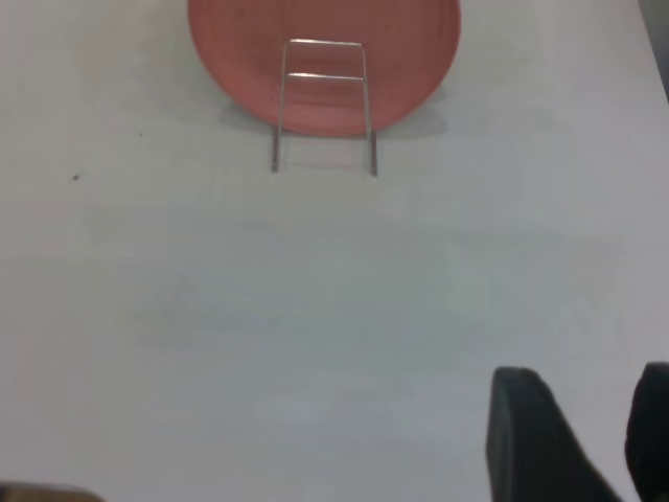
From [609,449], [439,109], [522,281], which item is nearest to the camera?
[609,449]

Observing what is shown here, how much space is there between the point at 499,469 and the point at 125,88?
22.02 inches

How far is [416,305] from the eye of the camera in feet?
1.582

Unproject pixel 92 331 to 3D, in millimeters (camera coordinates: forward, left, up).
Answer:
(468, 173, -55)

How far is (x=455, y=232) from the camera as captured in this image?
1.696ft

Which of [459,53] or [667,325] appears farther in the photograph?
[459,53]

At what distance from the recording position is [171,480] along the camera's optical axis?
1.360 ft

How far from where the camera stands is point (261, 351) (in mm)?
461

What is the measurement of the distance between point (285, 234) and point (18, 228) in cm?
21.3

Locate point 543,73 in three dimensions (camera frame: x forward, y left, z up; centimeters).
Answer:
(61.2, -20.4, 17.5)

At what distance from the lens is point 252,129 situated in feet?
1.869

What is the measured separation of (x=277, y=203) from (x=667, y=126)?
36.0cm

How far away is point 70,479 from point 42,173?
0.260 meters

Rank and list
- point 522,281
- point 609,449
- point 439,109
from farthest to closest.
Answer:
point 439,109, point 522,281, point 609,449

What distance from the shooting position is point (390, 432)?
432 millimetres

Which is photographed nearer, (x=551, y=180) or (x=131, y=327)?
(x=131, y=327)

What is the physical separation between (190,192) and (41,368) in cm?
17.8

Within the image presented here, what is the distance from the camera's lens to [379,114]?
0.558 meters

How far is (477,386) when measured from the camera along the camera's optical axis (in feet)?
1.478

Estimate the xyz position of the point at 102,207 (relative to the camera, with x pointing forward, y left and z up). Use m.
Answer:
(0.524, 0.185, 0.040)

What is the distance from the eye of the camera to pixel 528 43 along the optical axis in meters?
0.634

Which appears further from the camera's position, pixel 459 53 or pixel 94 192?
pixel 459 53

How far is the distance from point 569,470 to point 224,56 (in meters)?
0.500
